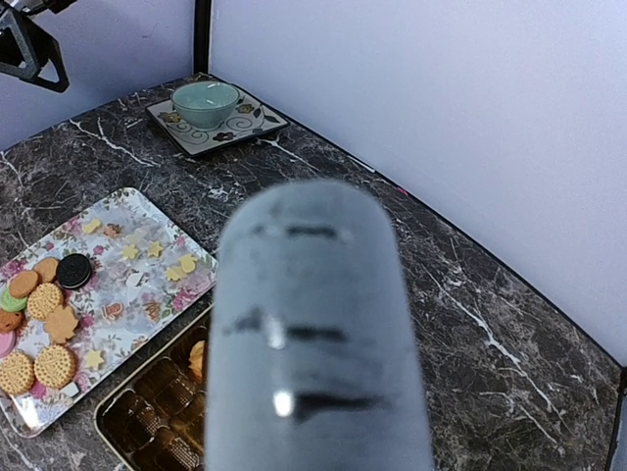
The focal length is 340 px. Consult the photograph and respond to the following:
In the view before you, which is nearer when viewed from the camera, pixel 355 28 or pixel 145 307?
pixel 145 307

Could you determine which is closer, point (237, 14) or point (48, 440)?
point (48, 440)

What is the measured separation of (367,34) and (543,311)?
52.5 cm

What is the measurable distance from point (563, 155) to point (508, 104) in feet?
0.349

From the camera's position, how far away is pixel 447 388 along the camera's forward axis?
0.332 meters

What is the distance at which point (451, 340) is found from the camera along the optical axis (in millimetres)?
375

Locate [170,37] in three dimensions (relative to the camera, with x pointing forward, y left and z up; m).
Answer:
(0.669, 0.322, 0.477)

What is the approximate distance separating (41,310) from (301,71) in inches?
23.07

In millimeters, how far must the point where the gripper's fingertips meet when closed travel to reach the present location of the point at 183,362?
222

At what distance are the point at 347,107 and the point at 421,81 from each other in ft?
0.513

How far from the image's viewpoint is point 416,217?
0.512 m

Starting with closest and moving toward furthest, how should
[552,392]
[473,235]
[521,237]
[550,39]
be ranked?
1. [550,39]
2. [552,392]
3. [521,237]
4. [473,235]

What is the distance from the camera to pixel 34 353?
263mm

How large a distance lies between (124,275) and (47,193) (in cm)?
22.8

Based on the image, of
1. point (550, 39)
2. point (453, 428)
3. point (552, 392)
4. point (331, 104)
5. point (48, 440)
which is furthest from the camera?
point (331, 104)

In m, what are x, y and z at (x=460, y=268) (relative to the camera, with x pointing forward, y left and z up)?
(0.457, -0.230, -0.047)

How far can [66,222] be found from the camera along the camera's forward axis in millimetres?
366

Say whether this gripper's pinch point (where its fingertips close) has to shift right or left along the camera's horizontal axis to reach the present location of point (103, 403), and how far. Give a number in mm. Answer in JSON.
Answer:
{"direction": "left", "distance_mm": 161}

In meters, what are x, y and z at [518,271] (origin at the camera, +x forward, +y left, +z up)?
(0.489, -0.364, -0.059)

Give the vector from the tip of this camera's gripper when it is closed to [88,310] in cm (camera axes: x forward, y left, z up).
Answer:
(21.9, 23.9, -3.0)

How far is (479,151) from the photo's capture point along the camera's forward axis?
0.452 m

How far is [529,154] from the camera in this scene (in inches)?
15.67

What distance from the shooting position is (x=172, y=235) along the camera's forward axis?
400mm

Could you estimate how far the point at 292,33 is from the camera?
56.8 cm

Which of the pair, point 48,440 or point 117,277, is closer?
point 48,440

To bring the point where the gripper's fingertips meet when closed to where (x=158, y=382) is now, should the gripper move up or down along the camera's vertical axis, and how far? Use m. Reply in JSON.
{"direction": "down", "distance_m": 0.074}

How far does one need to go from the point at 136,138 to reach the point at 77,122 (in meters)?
0.169
